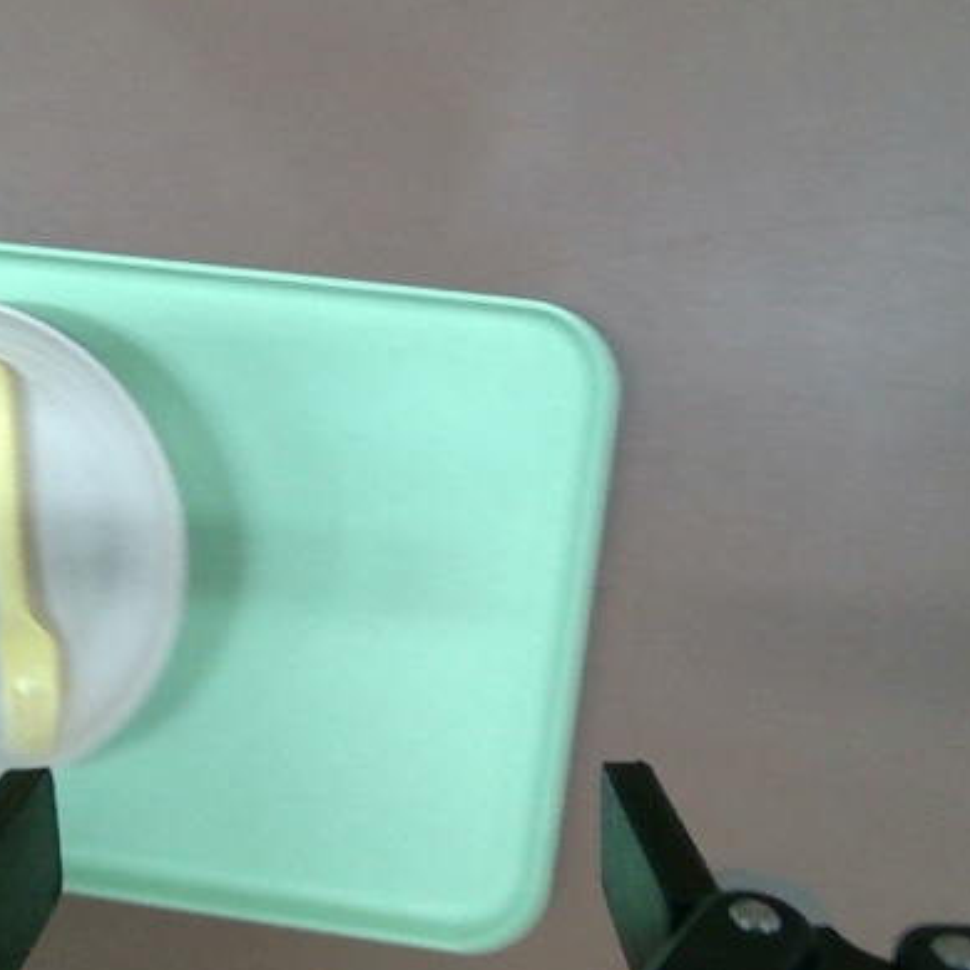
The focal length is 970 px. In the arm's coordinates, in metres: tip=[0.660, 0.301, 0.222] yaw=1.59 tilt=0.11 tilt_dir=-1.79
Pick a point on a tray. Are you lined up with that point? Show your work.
Tray: pixel (389, 555)
Spot straight below the gripper: (419, 534)
Error right in the picture ≈ -0.012 m
Error up in the picture ≈ -0.009 m
Picture right, in the arm's axes = (cos(yaw), sin(yaw)) = (cos(1.59), sin(1.59)) = (-0.019, 1.000)
Picture up, in the arm's axes = (-sin(yaw), cos(yaw)) = (-1.000, -0.019)
Move = error right × picture right + error up × picture up = -0.012 × (-0.019, 1.000) + (-0.009) × (-1.000, -0.019) = (0.009, -0.012) m
New position = tip + move = (0.660, 0.301) + (0.009, -0.012) = (0.669, 0.289) m
Length of the move = √(0.009² + (-0.012)²) = 0.015 m
Lined up (within 0.02 m)? 0.015 < 0.02, so yes
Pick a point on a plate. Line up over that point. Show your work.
Plate: pixel (118, 533)
Spot straight below the gripper: (419, 534)
Error right in the picture ≈ -0.122 m
Error up in the picture ≈ 0.000 m
Picture right, in the arm's axes = (cos(yaw), sin(yaw)) = (cos(1.59), sin(1.59)) = (-0.019, 1.000)
Picture up, in the arm's axes = (-sin(yaw), cos(yaw)) = (-1.000, -0.019)
Move = error right × picture right + error up × picture up = -0.122 × (-0.019, 1.000) + 0.000 × (-1.000, -0.019) = (0.002, -0.122) m
New position = tip + move = (0.660, 0.301) + (0.002, -0.122) = (0.662, 0.179) m
Length of the move = √(0.002² + (-0.122)²) = 0.122 m
Lined up before moving (within 0.02 m)? 0.122 ≥ 0.02, so no
